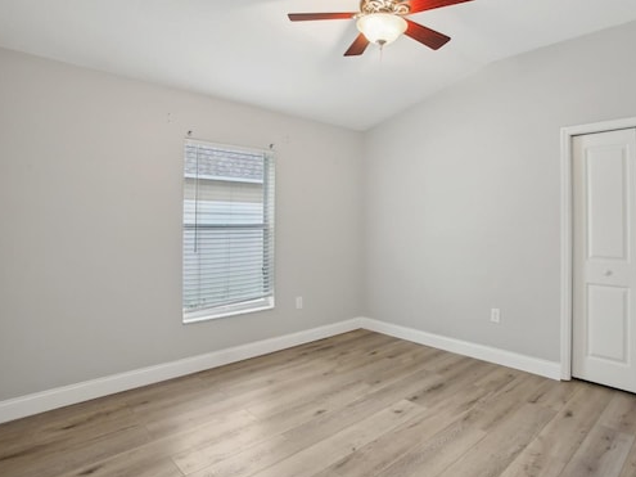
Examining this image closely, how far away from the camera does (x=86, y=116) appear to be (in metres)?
2.96

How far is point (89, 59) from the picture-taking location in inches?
113

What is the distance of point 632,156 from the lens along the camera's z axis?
265 cm

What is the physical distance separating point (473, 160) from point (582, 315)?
1.71 metres

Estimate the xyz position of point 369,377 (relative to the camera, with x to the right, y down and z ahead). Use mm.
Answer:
(456, 1200, 3225)

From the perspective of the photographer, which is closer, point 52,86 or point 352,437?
point 352,437

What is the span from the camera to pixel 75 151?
115 inches

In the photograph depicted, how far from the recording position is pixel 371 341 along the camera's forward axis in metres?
4.21

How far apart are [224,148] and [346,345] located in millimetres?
2395

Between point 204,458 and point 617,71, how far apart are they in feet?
12.9

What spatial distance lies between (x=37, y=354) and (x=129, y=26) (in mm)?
2321

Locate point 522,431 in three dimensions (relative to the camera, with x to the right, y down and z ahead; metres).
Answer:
(1.30, 1.22, 2.27)

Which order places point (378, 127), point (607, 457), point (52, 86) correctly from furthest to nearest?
point (378, 127)
point (52, 86)
point (607, 457)

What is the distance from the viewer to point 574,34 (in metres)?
2.83

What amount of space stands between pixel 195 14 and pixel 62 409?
9.42ft

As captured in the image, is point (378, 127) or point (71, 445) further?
point (378, 127)

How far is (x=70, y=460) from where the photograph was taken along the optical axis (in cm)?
224

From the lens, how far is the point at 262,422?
8.36 feet

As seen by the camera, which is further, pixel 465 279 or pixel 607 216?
pixel 465 279

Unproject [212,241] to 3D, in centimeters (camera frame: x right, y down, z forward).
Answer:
(-97, 2, 361)

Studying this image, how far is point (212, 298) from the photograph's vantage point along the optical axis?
3.62 meters

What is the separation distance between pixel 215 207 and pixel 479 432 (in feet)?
9.25

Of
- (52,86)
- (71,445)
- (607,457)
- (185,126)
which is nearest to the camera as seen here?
(607,457)
